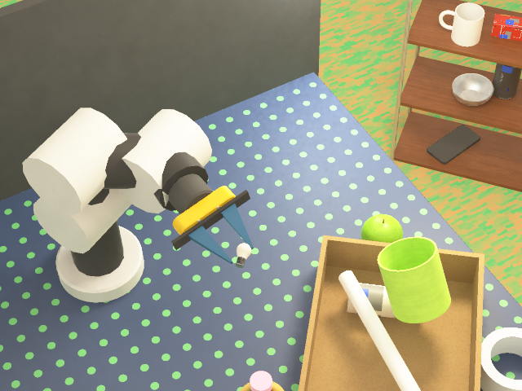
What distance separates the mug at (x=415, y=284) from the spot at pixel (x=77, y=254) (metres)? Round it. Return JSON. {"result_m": 0.5}
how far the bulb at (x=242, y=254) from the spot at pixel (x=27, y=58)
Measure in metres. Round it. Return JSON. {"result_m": 0.5}
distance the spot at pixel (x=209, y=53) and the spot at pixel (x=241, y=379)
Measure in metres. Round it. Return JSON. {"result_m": 0.6}
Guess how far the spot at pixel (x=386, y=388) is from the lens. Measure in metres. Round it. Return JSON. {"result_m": 1.5}
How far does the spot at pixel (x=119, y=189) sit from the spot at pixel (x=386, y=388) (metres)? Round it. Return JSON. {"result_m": 0.5}
